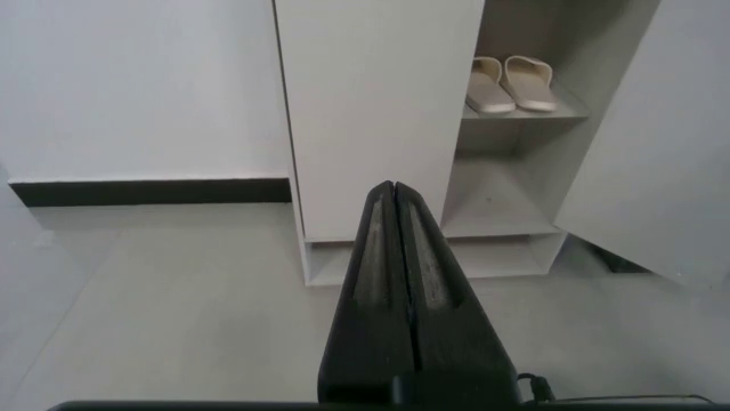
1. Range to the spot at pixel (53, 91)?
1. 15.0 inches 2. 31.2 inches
2
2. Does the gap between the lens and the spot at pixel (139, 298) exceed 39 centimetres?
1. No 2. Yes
2
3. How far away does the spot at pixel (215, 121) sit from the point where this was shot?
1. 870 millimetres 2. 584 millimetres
1
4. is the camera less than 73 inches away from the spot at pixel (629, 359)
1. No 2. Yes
2
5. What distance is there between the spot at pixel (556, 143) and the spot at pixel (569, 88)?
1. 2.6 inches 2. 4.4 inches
2
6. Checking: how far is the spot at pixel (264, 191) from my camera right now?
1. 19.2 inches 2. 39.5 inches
2
